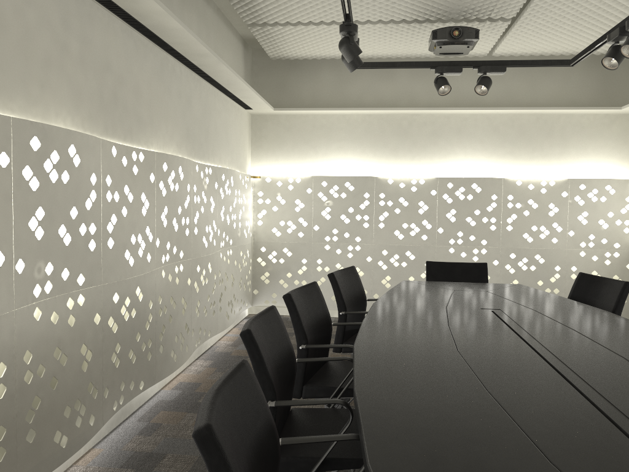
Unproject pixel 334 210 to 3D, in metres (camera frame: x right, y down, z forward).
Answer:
(0.19, -0.25, 5.29)

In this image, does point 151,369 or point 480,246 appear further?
point 480,246

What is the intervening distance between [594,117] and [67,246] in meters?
4.79

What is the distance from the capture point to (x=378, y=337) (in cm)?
197

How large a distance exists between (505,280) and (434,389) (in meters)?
4.00

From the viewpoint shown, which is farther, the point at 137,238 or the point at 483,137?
the point at 483,137

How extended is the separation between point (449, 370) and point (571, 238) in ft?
13.2

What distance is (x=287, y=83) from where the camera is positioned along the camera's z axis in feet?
17.8

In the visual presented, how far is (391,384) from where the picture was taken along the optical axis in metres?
1.46

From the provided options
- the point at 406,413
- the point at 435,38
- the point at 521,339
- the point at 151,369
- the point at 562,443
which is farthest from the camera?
the point at 435,38

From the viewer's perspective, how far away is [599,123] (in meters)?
5.10

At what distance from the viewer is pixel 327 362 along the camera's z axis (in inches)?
104

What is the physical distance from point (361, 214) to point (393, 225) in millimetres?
324

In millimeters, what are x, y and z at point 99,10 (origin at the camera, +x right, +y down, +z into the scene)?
(-981, -1028, 2488)

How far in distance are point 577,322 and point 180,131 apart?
2.55 metres

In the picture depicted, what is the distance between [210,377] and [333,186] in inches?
93.4

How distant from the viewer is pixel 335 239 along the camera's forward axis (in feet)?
17.9

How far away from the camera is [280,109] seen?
205 inches

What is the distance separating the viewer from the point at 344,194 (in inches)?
213

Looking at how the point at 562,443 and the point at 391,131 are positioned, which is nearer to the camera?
the point at 562,443

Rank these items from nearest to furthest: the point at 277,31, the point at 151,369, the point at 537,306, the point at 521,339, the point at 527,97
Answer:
1. the point at 521,339
2. the point at 537,306
3. the point at 151,369
4. the point at 277,31
5. the point at 527,97

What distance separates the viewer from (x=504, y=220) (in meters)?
5.11

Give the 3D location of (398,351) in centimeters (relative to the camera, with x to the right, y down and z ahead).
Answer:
(28, 38, 179)
